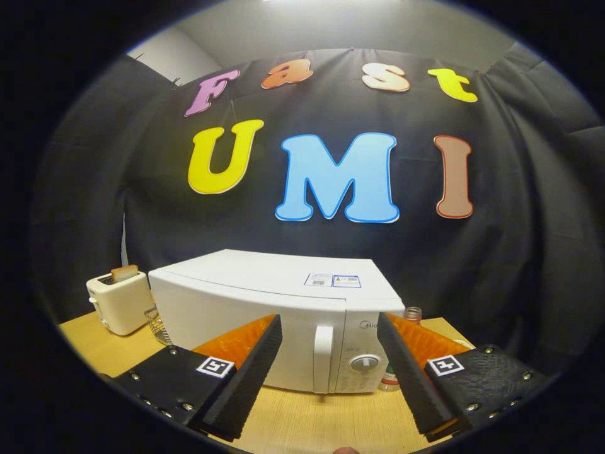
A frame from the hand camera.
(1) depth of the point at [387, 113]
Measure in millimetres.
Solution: approx. 519 mm
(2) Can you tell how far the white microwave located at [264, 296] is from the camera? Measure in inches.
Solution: approx. 9.2 in
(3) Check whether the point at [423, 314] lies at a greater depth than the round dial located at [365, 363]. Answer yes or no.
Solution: yes
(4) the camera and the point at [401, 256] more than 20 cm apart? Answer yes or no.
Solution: yes
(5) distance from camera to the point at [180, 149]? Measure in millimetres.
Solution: approx. 704 mm
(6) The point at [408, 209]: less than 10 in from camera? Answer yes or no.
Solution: no
